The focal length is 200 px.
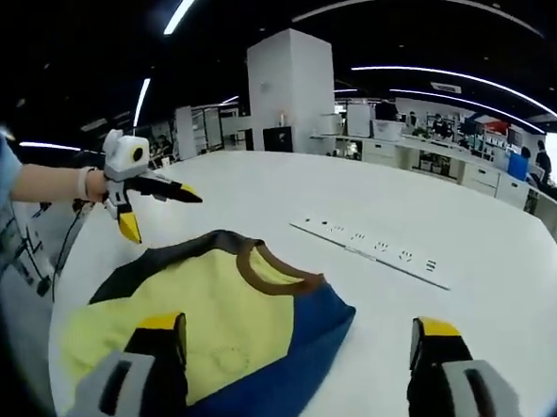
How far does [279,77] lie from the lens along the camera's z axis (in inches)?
96.35

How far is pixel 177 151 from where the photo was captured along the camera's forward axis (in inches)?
215.26

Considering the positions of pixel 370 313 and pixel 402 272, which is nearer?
pixel 370 313

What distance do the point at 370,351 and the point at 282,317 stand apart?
3.84 inches

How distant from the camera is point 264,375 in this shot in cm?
10.7

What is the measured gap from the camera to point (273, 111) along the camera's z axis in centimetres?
273.0

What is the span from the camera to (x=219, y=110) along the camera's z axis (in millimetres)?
5914

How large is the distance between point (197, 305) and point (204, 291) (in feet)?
0.080

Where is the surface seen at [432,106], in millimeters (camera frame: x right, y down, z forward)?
(4502, -3261, 4073)

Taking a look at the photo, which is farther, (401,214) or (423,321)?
(401,214)

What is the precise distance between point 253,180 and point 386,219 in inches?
18.09

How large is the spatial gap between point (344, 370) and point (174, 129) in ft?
21.927

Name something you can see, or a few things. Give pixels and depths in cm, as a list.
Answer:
- garment (210, 313): 19.3 cm
- strip (370, 250): 27.2 cm

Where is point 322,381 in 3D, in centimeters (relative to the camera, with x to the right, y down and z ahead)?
(3.4, 14.5, 11.6)

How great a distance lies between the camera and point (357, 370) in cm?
11.9

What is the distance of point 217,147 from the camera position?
623.8 centimetres

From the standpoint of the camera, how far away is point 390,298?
18.6cm

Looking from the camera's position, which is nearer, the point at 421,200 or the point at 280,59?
the point at 421,200
